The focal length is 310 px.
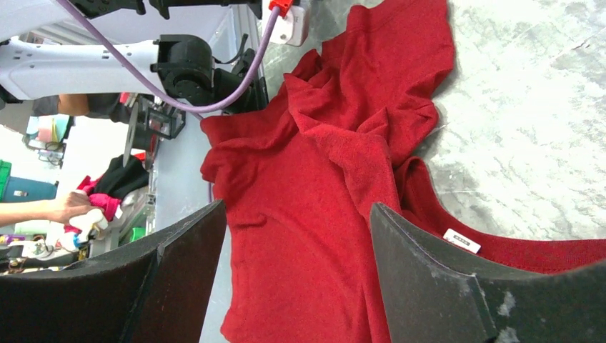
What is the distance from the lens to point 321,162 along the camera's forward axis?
362mm

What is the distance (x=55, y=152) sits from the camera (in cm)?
262.8

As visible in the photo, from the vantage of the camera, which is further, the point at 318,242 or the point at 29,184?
the point at 29,184

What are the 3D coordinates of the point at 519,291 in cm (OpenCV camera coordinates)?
(3.0, 1.8, 4.4)

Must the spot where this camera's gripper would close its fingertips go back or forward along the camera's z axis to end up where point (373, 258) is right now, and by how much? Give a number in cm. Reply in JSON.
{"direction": "forward", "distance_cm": 11.1}

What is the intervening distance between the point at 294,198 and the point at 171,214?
0.444 meters

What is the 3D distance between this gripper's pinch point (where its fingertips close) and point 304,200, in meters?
0.220

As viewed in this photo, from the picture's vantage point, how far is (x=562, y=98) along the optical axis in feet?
0.666

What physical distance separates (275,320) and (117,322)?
0.325 meters

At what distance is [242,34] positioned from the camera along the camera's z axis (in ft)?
1.997

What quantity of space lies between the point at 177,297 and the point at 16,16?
40.2 cm

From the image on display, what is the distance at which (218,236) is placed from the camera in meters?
0.135

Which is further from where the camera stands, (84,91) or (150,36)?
(150,36)

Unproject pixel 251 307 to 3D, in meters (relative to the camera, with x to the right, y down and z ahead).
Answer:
(-0.072, 0.175, 0.394)

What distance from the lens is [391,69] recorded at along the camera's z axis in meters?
0.312

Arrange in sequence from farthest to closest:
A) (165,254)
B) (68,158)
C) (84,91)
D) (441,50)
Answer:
(68,158) → (84,91) → (441,50) → (165,254)

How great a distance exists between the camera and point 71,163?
2309 millimetres

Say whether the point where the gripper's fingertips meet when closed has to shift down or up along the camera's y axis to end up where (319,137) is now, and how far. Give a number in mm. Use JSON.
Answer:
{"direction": "up", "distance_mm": 47}

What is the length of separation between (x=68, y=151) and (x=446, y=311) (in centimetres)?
299.7

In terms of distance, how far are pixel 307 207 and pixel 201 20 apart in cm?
56.9

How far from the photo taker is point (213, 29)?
2.389 ft

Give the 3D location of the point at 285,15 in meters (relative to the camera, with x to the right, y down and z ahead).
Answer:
(-0.023, -0.153, 0.305)

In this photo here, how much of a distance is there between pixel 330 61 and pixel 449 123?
18.3 cm

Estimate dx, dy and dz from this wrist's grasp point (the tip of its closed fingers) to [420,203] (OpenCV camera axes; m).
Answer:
(0.097, 0.008, 0.102)

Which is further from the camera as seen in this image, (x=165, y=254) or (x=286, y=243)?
(x=286, y=243)

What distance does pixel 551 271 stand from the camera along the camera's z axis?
185mm

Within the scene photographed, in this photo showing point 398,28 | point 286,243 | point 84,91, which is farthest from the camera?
point 84,91
